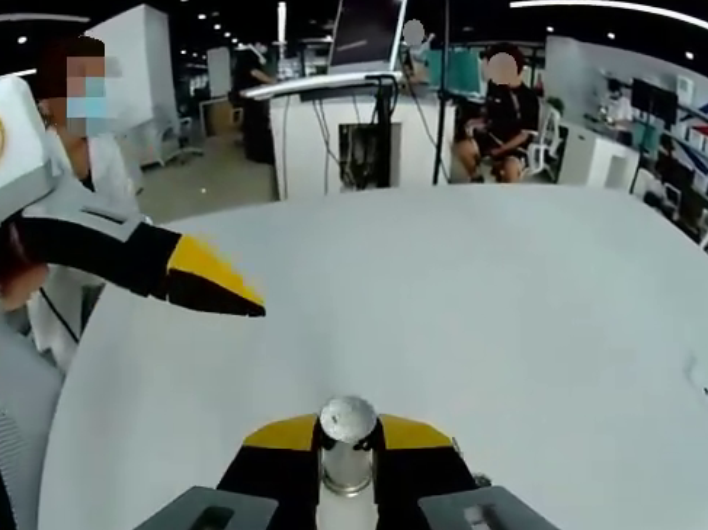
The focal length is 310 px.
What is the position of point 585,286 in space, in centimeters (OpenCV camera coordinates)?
(25.8, 2.0, 27.3)

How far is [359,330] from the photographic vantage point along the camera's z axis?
0.229 m

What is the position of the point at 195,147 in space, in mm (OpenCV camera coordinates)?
(-2146, -1663, 3648)

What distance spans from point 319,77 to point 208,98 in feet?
13.742

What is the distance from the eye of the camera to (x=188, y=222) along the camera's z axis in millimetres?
381

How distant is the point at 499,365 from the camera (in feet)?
0.652

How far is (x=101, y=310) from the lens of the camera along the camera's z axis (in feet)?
0.771

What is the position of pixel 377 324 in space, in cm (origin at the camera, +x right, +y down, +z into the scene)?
(1.8, 4.5, 23.4)

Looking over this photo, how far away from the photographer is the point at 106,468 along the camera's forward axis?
115mm

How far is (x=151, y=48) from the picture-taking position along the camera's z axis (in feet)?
7.834

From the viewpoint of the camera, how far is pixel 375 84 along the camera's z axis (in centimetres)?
45.1

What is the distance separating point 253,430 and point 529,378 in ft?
0.625

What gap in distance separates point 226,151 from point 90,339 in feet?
13.169

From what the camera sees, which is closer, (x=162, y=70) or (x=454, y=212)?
(x=454, y=212)

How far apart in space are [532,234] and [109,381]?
0.486 metres

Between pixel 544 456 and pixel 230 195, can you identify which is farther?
pixel 230 195

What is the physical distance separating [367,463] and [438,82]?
1.740 metres

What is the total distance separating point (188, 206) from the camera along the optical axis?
2.218m

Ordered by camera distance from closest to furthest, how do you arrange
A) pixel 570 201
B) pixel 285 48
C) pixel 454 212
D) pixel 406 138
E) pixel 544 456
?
pixel 544 456 → pixel 454 212 → pixel 570 201 → pixel 406 138 → pixel 285 48

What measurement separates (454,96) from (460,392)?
1649 mm

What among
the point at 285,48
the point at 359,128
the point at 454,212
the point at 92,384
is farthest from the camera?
the point at 285,48

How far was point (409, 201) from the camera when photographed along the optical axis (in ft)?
1.397
